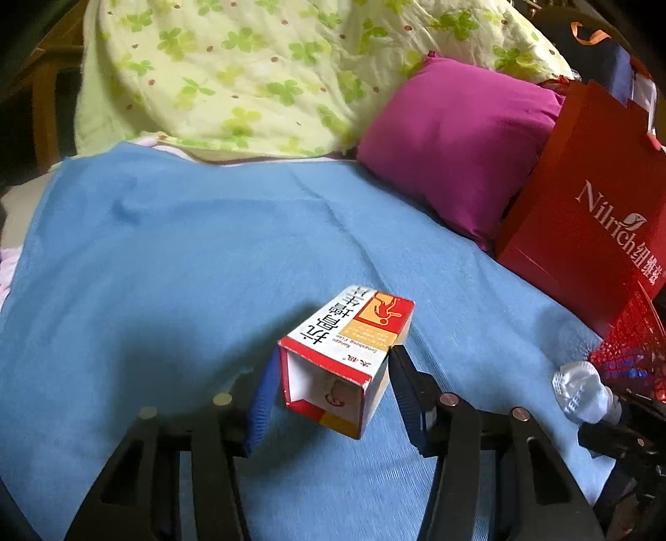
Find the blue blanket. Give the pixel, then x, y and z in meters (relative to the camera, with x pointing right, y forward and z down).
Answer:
(187, 271), at (-0.144, 0.225, -0.014)

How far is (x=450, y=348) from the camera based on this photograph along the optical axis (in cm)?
19.8

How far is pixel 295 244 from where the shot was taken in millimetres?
269

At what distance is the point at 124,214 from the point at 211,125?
0.348 m

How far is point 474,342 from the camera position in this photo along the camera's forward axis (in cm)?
20.9

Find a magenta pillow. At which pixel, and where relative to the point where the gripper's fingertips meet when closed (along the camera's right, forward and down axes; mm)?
(454, 146), offset (187, 186, -247)

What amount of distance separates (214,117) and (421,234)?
546 millimetres

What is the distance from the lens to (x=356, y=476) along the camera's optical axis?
0.125m

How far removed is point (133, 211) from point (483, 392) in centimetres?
46.8

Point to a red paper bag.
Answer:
[591,217]

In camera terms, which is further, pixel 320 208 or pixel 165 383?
pixel 320 208

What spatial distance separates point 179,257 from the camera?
9.33 inches

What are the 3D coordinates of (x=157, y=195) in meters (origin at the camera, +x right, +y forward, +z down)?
(-0.264, 0.303, -0.136)

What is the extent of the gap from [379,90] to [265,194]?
20.26 inches

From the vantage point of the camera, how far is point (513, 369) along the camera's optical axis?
194 mm

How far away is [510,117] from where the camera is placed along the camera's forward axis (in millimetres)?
262

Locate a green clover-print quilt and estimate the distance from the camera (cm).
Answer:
(258, 71), 50.7 cm

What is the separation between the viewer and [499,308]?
254 millimetres

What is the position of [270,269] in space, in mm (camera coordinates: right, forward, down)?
(-59, 240, -15)

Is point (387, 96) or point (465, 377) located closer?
point (465, 377)

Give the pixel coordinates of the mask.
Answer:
(581,389)

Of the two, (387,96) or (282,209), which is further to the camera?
(387,96)
